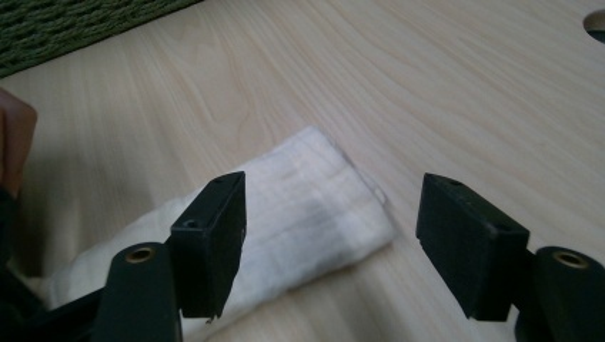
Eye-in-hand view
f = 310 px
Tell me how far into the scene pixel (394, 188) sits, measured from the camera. I'd estimate 176 mm.
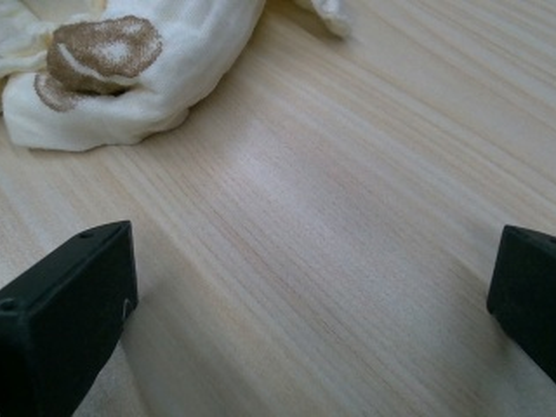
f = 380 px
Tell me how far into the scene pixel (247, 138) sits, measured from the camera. I'd estimate 121 mm.
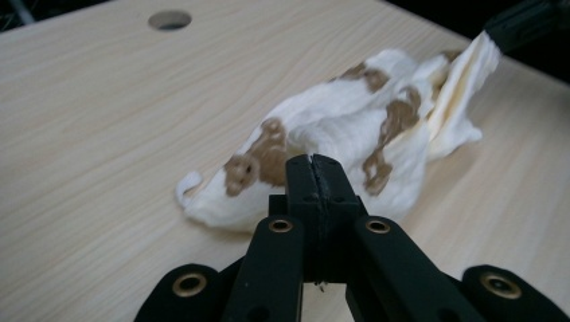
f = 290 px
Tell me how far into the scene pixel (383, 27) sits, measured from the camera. I'd estimate 364 mm.
